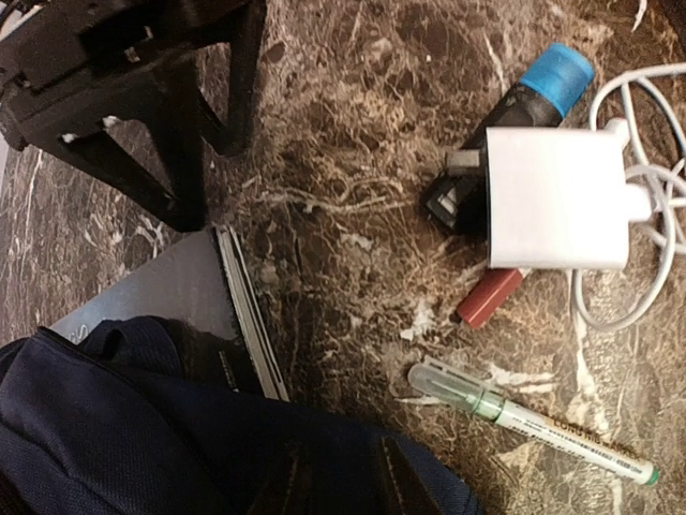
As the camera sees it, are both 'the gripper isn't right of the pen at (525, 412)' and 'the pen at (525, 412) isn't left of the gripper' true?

Yes.

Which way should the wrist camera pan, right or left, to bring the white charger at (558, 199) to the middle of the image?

Right.

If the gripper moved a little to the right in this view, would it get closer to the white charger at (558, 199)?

Yes.

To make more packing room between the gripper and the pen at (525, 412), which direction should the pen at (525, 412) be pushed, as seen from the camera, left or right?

Right.

